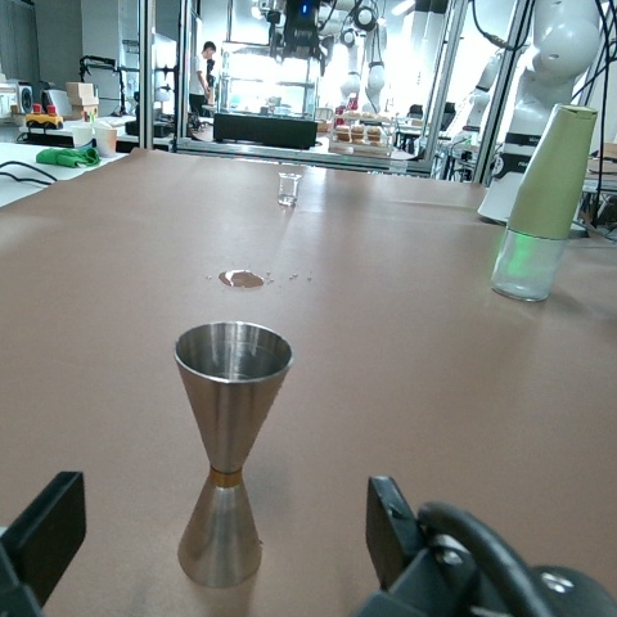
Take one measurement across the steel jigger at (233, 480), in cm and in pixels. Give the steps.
Real size ≈ 12.5 cm
Endpoints: (233, 321), (233, 586)
Apparent size = 586 − 321 = 265 px
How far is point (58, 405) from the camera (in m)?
0.347
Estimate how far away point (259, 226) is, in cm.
87.6
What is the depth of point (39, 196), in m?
0.947
